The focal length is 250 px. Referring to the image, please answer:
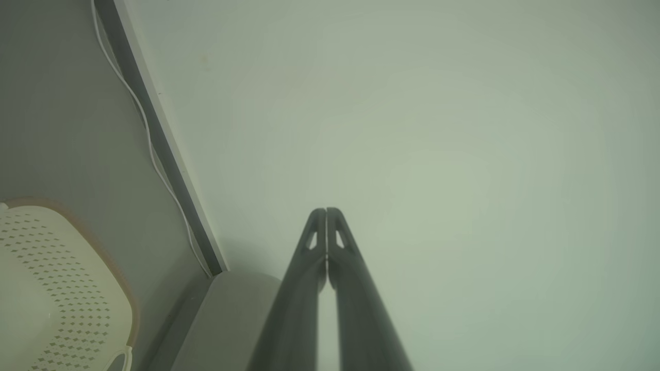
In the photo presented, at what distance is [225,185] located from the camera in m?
0.764

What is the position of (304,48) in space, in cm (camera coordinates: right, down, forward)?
(-5.9, -33.1, 56.0)

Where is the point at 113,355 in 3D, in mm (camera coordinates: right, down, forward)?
(-360, 264, 391)

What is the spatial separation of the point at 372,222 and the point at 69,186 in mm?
729

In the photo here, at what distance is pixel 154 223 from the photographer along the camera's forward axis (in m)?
0.684

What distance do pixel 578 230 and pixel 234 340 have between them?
41.21 inches

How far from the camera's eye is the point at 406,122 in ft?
2.082

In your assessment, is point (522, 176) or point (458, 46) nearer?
point (458, 46)

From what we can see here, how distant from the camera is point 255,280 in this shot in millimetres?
763

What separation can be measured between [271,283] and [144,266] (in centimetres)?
34.3

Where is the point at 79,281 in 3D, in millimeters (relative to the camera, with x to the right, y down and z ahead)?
(-412, 141, 389)

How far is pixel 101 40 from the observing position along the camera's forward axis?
1.748 ft

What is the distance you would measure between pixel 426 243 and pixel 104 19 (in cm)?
104.0

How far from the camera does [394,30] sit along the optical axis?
1.749ft

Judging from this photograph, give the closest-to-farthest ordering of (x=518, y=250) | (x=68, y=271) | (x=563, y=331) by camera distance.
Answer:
(x=68, y=271) → (x=518, y=250) → (x=563, y=331)

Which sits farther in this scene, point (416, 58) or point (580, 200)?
point (580, 200)

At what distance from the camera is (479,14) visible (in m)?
0.506

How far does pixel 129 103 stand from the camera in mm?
610

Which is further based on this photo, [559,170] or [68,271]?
[559,170]

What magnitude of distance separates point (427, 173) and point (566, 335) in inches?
41.73

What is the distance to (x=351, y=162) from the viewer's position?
699 mm

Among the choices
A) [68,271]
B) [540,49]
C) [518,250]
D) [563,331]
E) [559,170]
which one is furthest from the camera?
[563,331]

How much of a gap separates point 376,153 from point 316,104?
202 mm
